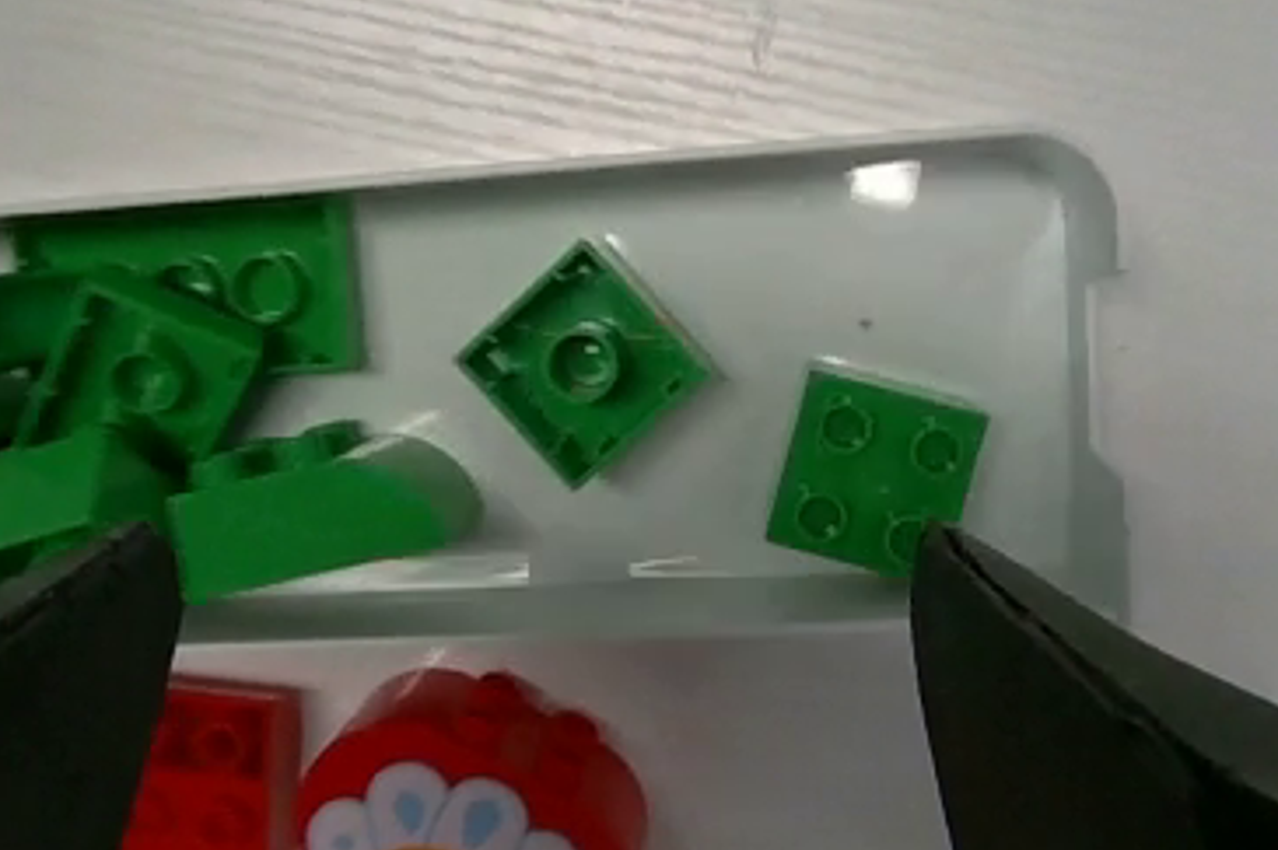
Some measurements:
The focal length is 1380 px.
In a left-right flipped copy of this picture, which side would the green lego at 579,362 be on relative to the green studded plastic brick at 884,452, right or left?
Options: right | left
right
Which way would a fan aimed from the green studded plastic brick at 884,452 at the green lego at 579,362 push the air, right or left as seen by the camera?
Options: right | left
left
